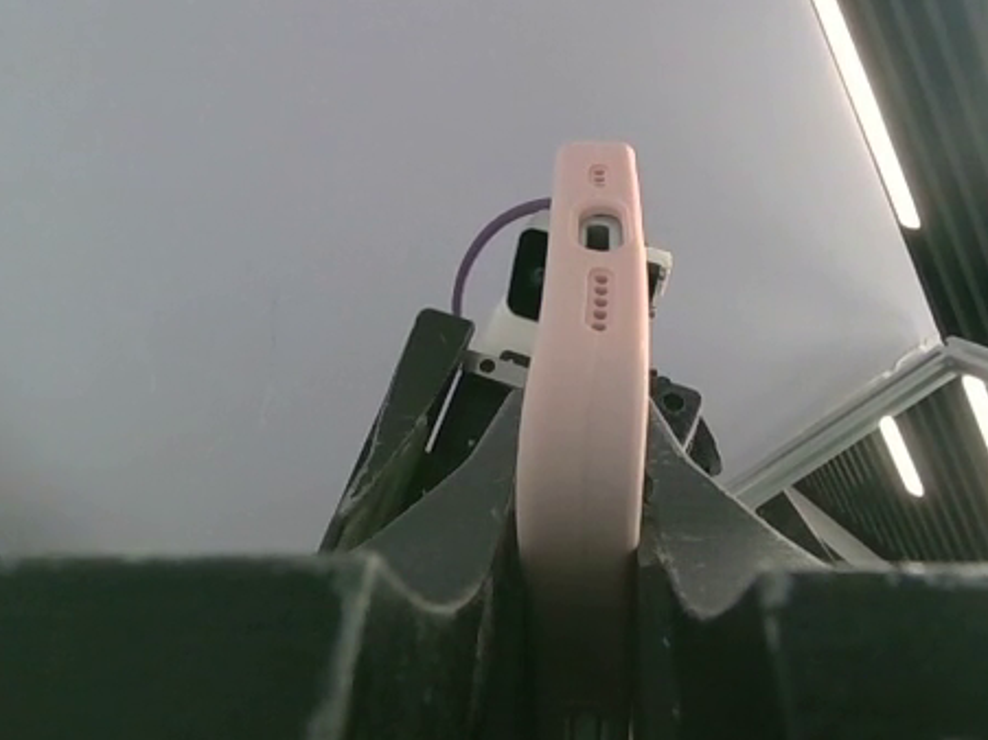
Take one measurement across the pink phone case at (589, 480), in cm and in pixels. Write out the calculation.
Real size: about 1.3 cm
Endpoints: (515, 476), (642, 483)
Size in pixels = sqrt((642 - 515)^2 + (483 - 476)^2) = 127 px
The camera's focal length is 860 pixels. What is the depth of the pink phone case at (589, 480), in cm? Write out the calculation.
Distance from the camera = focal length * real size / size in pixels = 860 * 1.3 / 127 = 8.8 cm
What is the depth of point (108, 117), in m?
0.744
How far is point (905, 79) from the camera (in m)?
2.775
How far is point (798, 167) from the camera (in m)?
0.932
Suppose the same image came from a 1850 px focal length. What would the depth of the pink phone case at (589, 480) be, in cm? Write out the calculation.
Distance from the camera = focal length * real size / size in pixels = 1850 * 1.3 / 127 = 18.9 cm
